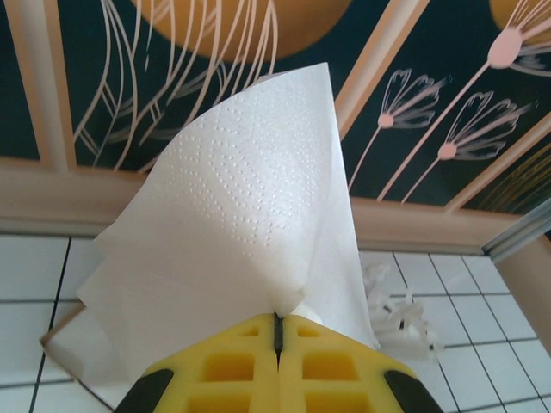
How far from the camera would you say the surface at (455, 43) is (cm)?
Roughly 40.0 cm.
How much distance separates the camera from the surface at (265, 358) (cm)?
That's 6.9 cm.
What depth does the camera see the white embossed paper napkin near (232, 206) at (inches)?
4.7 in, roughly.
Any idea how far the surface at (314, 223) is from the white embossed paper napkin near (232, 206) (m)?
About 0.031 m, straight-line.
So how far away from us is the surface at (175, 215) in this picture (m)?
Roughly 0.128 m.
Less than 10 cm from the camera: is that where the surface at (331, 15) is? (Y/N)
N
